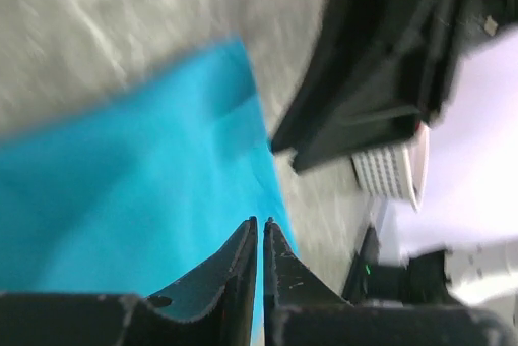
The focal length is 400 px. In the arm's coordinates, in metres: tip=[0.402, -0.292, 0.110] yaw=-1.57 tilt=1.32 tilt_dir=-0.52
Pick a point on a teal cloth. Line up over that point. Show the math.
Teal cloth: at (111, 199)
Going straight down, the gripper lands at: (110, 228)
Gap right in the image ≈ 0.002 m
Gap up in the image ≈ 0.013 m
Image right, in the arm's axes = (cos(yaw), sin(yaw)) = (cos(-1.57), sin(-1.57)) = (0.001, -1.000)
Image up, in the arm's axes = (-sin(yaw), cos(yaw)) = (1.000, 0.001)
Move = gap right · image right + gap up · image up = 0.002 · (0.001, -1.000) + 0.013 · (1.000, 0.001) = (0.013, -0.002) m
Target = tip + move = (0.402, -0.292) + (0.013, -0.002) = (0.415, -0.294) m
Distance to move = √(0.013² + (-0.002)²) = 0.013 m
Already lined up (within 0.02 m)? 0.013 < 0.02, so yes
